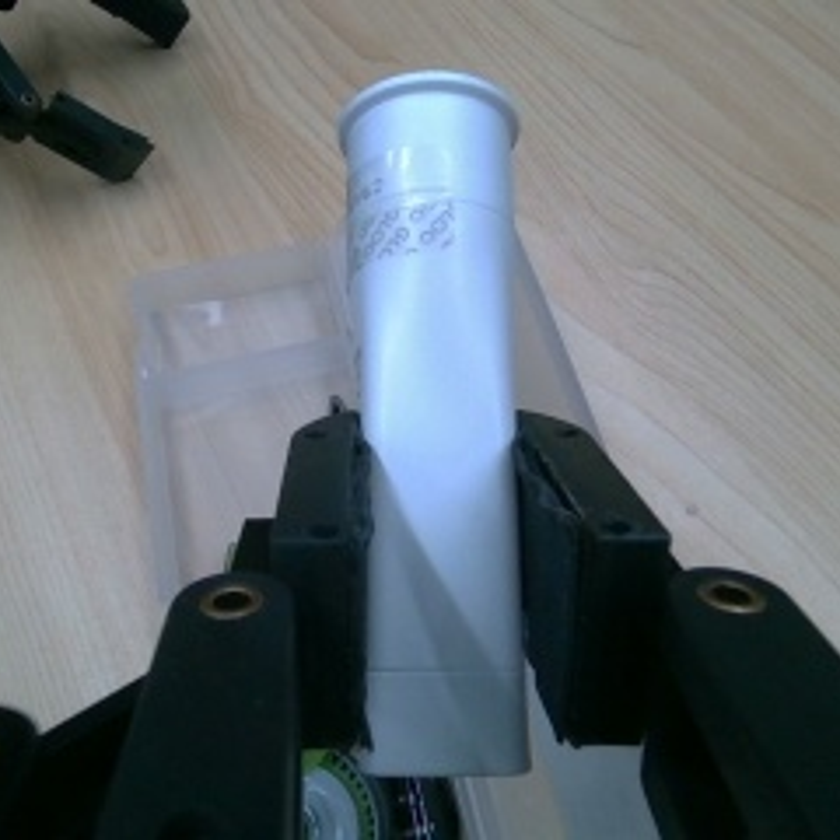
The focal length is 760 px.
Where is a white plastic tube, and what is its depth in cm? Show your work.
Location: (428, 127)
Edges: (427, 74), (439, 774)
Size in the image = √((439 - 427)² + (774 - 74)²) = 700 px
Physical size ≈ 9.3 cm
Depth = focal length · physical size / size in the image = 760 · 9.3 / 700 = 10.1 cm
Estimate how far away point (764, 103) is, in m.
0.32
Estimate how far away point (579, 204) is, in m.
0.29
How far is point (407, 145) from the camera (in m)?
0.11
